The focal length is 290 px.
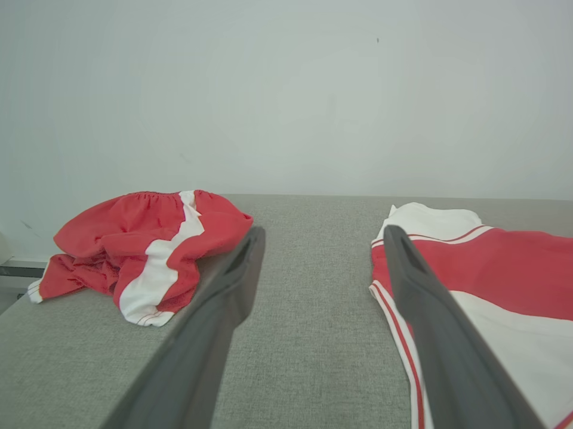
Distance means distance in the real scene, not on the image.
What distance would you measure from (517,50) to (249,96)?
0.519 m

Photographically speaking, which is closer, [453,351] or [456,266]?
[453,351]

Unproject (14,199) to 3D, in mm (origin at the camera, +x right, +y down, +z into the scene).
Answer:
(-679, -36, 774)

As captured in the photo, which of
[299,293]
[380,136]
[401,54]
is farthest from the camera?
[380,136]

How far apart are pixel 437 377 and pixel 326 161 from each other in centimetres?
59.3

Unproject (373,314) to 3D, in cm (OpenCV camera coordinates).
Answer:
(7.6, 8.8, 24.4)

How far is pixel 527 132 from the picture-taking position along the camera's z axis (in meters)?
0.546

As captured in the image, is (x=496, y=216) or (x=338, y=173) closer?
(x=496, y=216)

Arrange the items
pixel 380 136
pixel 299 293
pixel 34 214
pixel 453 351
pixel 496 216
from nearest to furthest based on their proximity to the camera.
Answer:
pixel 453 351, pixel 299 293, pixel 496 216, pixel 380 136, pixel 34 214

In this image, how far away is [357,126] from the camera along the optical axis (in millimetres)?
594

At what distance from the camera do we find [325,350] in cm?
22.2

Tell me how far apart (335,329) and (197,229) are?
0.190 meters

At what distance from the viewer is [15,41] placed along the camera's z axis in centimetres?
62.0

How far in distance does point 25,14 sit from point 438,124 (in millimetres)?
842

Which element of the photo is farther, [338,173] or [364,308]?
[338,173]

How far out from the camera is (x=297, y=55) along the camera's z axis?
1.832 ft

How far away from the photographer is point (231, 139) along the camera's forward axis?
642 millimetres

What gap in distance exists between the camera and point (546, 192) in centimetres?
58.7

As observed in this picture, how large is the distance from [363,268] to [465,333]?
0.240 metres

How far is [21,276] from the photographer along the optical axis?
785mm

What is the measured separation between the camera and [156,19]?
571 millimetres

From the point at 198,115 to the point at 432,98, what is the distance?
1.560 ft

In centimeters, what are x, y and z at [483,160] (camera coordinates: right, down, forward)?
(42.5, -11.8, 58.2)
